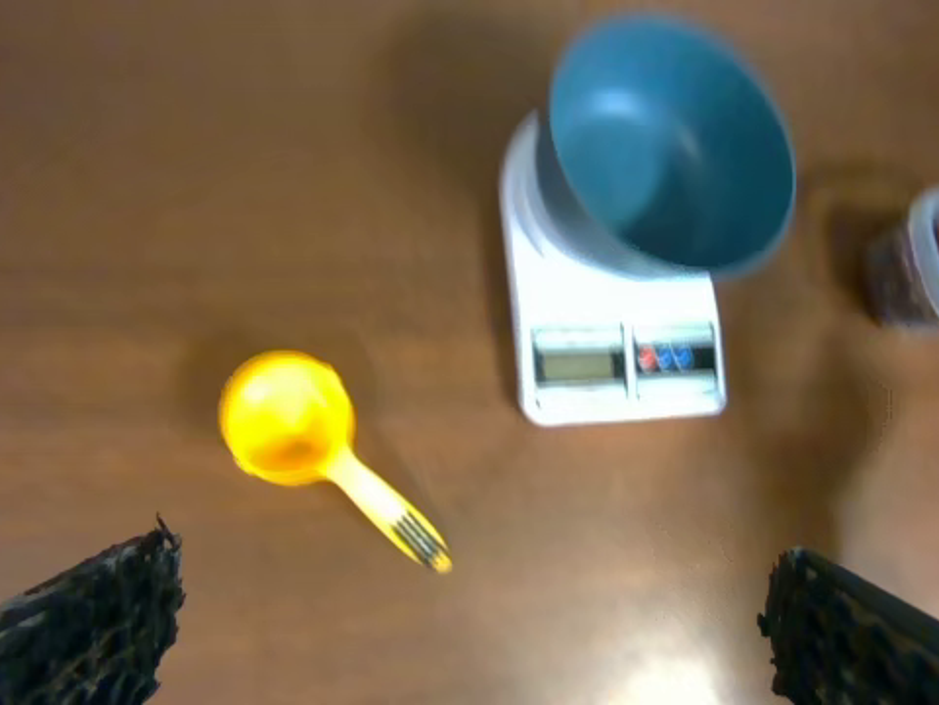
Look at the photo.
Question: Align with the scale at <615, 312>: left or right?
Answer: right

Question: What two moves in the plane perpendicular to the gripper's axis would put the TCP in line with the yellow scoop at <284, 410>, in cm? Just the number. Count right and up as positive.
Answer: [-11.0, -11.0]

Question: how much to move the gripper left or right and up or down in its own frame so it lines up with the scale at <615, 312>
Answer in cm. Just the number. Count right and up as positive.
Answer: [8.7, -9.0]

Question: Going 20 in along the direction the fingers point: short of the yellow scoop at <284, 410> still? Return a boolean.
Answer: False

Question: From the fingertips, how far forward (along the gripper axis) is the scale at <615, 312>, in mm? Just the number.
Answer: 323

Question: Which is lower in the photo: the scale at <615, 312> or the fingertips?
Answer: The fingertips

